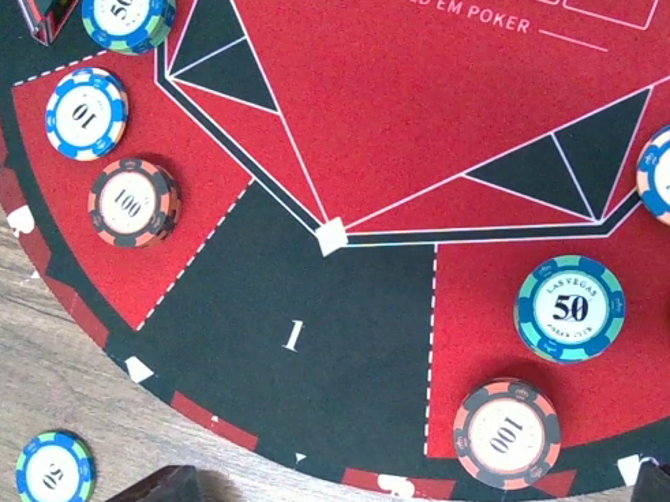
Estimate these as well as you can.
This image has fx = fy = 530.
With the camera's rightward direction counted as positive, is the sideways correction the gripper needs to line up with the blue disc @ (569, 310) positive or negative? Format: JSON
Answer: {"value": "positive"}
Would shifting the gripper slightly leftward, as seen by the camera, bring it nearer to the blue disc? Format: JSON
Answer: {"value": "no"}
